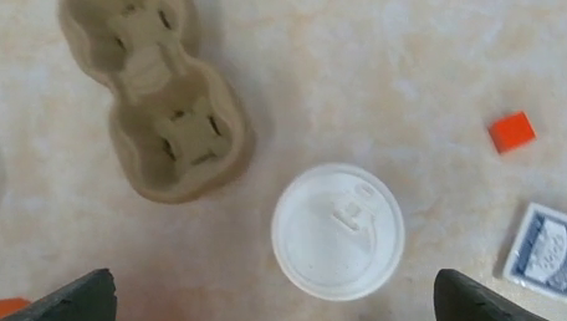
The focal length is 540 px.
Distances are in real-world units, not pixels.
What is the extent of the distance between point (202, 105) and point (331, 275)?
203mm

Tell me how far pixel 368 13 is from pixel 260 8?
0.329 ft

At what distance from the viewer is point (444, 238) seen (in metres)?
0.448

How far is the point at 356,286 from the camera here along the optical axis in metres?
0.341

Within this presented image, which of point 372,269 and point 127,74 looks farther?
point 127,74

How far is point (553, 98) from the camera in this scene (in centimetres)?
45.1

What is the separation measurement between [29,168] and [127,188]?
10.7 cm

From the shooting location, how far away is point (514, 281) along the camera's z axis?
414mm

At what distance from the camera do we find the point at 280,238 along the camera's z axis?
354 mm

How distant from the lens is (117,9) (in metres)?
0.491

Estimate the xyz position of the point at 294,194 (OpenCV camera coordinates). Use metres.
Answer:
(0.007, 0.023, 0.356)

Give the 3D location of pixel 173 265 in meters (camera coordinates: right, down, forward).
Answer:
(-0.100, 0.096, 0.487)

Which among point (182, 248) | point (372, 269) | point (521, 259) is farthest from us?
point (182, 248)

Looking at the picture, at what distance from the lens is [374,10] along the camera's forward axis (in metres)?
0.492

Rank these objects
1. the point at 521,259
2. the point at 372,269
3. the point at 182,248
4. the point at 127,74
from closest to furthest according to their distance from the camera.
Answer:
the point at 372,269, the point at 521,259, the point at 127,74, the point at 182,248

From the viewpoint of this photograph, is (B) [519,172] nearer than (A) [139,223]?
Yes

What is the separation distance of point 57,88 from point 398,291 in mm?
378

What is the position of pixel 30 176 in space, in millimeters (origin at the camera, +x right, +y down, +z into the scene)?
(-248, 16, 528)

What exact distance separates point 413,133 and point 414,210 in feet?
0.219

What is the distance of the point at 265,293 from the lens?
46.7 centimetres

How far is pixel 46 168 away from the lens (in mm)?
526

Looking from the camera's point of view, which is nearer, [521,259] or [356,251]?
[356,251]

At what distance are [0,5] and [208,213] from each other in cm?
31.4
